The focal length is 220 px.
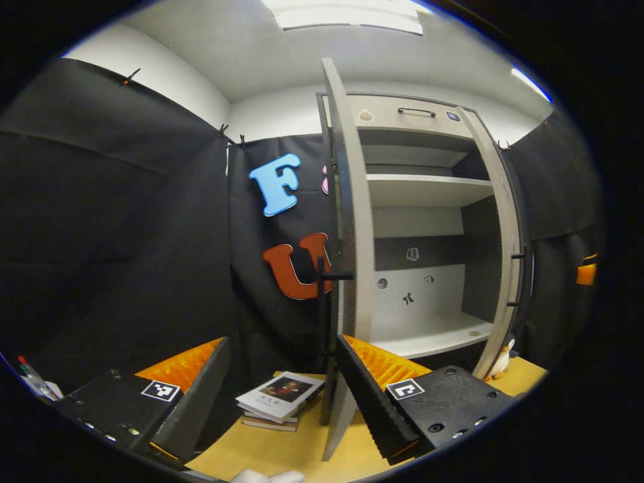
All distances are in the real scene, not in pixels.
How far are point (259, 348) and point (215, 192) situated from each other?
3.053ft

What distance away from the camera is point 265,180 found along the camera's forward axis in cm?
101.3

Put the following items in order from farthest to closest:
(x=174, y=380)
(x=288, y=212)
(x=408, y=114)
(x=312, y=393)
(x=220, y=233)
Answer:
(x=288, y=212), (x=220, y=233), (x=312, y=393), (x=408, y=114), (x=174, y=380)

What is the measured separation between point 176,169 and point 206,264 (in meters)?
0.45

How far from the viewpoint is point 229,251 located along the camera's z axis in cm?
96.3

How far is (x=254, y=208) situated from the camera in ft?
3.31

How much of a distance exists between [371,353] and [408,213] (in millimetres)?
627

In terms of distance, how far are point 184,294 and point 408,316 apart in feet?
2.59

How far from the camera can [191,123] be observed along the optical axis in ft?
2.22

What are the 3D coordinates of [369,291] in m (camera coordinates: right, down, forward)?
(0.042, 0.049, 0.183)

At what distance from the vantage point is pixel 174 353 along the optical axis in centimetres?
53.6

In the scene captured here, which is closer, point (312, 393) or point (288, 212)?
point (312, 393)

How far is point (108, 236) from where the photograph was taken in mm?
379

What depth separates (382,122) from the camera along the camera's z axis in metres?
0.42

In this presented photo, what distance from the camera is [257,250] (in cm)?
100.5

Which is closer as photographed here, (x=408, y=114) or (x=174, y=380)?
(x=174, y=380)

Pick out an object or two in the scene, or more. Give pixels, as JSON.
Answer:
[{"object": "table", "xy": [284, 449]}]

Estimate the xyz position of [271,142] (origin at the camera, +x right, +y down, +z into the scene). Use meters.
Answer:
(-0.251, -0.603, 1.029)
